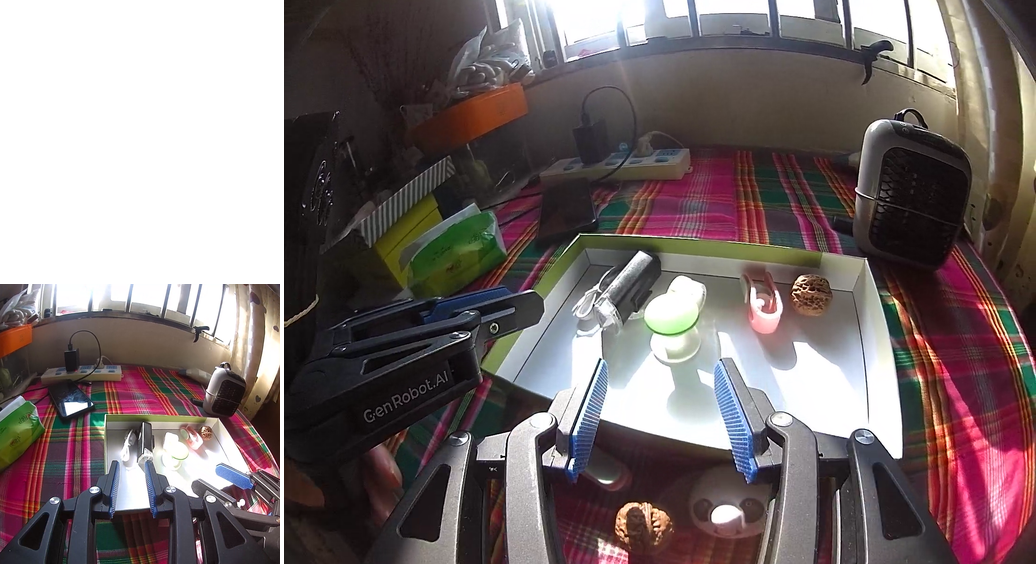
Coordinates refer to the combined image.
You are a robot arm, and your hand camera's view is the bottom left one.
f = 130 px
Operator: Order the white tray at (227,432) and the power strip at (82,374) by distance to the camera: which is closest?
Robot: white tray
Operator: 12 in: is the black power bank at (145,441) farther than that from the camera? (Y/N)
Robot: N
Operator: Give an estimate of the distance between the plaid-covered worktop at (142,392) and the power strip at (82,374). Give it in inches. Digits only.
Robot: 7
